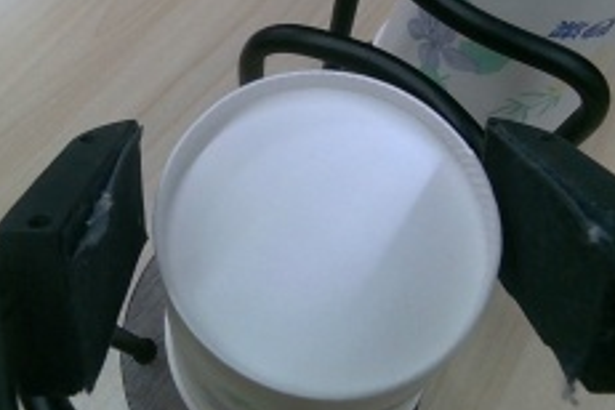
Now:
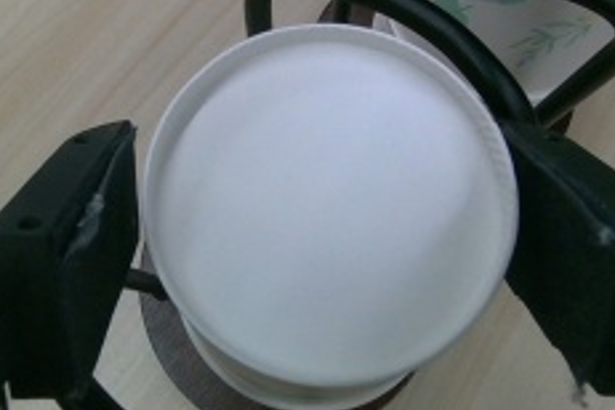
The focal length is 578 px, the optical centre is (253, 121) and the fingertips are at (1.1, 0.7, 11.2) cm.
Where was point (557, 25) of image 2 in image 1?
[530, 94]
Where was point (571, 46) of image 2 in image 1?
[543, 115]
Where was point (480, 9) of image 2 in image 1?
[458, 78]
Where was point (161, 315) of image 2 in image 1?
[141, 380]
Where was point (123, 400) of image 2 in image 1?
out of view
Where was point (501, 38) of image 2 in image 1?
[479, 107]
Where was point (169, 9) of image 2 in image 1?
[164, 75]
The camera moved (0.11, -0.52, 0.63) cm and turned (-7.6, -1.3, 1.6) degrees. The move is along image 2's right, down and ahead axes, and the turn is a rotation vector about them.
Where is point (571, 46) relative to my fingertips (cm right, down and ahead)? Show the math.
In image 1: (543, 115)
Lens distortion: small
Corrected for the turn = (543, 115) rotated by (7.6, 1.3, -1.6) degrees = (562, 29)
Shift in y = 29 - 46 = -17 px
Pixels from centre = 29 - 121 = -92 px
Depth = (focal length * move down - pixels from centre * move ahead) / shift = (578 * (-0.52) - (-92) * 0.63) / (-17) = (-300.56 - (-57.96)) / (-17) = -242.6 / (-17) = 14.3 cm
Right of the camera = (x - centre x) * depth / focal length = (571 - 253) * 14.3 / 578 = 7.9 cm
Down from the camera = (y - centre y) * depth / focal length = (46 - 121) * 14.3 / 578 = -1.9 cm
From the fingertips = (right, down, depth) - fingertips = (7.9, -1.9, 14.3) - (1.1, 0.7, 11.2) = (6.8, -2.6, 3.1) cm
Between the fingers? no
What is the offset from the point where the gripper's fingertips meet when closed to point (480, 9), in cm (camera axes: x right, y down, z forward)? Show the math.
In image 1: (458, 78)
Lens distortion: small
Corrected for the turn = (458, 78) rotated by (7.6, 1.3, -1.6) degrees = (475, -7)
Shift in y = -7 - 9 = -16 px
Pixels from centre = -7 - 121 = -128 px
Depth = (focal length * move down - pixels from centre * move ahead) / shift = (578 * (-0.52) - (-128) * 0.63) / (-16) = (-300.56 - (-80.64)) / (-16) = -219.92 / (-16) = 13.7 cm
Right of the camera = (x - centre x) * depth / focal length = (480 - 253) * 13.7 / 578 = 5.4 cm
Down from the camera = (y - centre y) * depth / focal length = (9 - 121) * 13.7 / 578 = -2.7 cm
From the fingertips = (right, down, depth) - fingertips = (5.4, -2.7, 13.7) - (1.1, 0.7, 11.2) = (4.3, -3.4, 2.5) cm
Between the fingers? no
